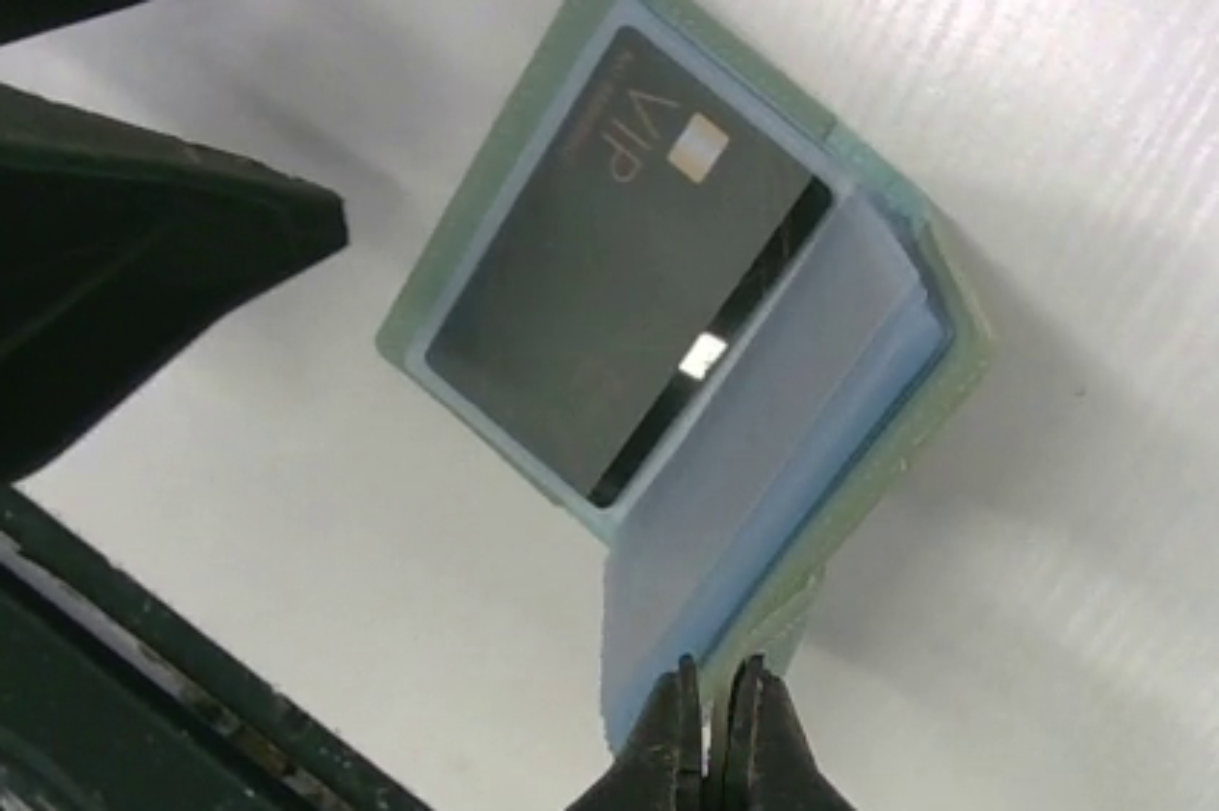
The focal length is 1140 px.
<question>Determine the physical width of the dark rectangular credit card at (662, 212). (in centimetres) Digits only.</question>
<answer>6</answer>
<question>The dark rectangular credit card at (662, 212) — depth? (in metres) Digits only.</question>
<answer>0.23</answer>
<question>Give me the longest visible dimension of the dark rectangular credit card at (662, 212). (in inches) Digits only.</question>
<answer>3</answer>
